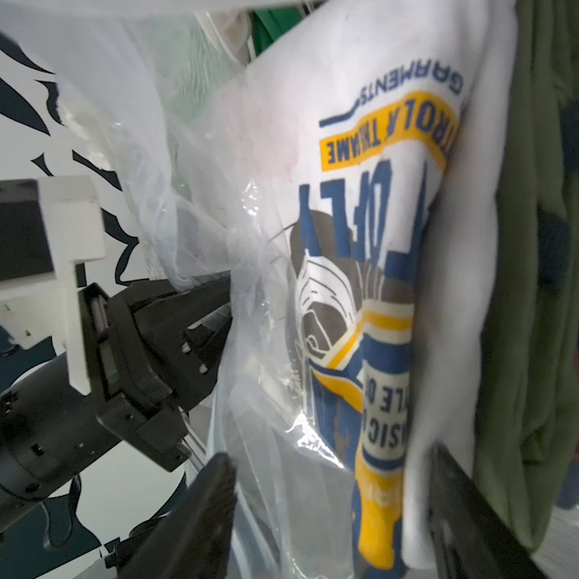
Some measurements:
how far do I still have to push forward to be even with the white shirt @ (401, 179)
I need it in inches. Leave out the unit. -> 1.1
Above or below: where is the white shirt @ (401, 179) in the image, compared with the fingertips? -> above
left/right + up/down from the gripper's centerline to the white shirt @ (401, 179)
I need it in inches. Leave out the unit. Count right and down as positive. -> (0.5, -2.5)
